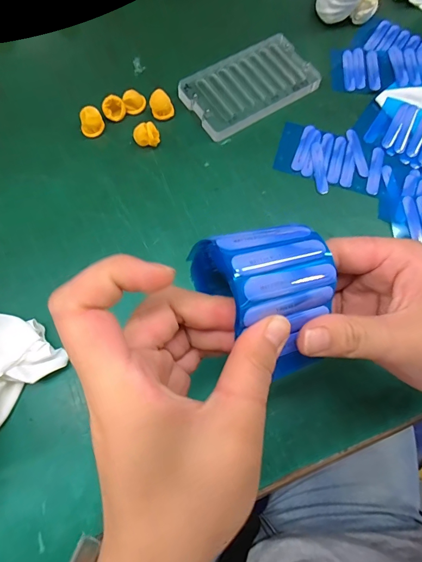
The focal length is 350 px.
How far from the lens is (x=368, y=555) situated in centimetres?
34.3

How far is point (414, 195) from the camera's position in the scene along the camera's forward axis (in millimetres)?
305

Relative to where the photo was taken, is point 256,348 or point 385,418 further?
point 385,418

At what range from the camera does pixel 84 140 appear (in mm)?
314

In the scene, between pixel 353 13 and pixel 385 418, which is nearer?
pixel 385 418

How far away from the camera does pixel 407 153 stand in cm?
32.2

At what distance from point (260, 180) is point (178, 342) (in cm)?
19.1

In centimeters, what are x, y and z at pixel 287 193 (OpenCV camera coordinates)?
(6.7, -7.6, 30.6)

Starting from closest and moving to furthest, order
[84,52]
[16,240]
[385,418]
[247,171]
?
[385,418] → [16,240] → [247,171] → [84,52]

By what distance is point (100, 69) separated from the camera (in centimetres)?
34.0

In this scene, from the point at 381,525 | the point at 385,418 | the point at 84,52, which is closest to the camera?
the point at 385,418

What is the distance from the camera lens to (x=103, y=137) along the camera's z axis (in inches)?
12.42

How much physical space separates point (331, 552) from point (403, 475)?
157 millimetres

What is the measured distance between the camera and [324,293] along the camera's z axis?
0.169 m

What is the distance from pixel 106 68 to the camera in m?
0.341

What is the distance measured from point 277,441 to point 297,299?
0.130 meters

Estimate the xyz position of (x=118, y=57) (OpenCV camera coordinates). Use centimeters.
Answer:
(-9.1, -21.9, 34.5)

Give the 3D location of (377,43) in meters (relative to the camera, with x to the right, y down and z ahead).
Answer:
(0.172, -0.247, 0.365)

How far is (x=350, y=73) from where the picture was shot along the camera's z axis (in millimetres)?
352

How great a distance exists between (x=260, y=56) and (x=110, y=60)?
5.76 inches

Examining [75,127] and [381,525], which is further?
[381,525]

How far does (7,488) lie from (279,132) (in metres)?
0.347

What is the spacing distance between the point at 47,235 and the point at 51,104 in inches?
5.22
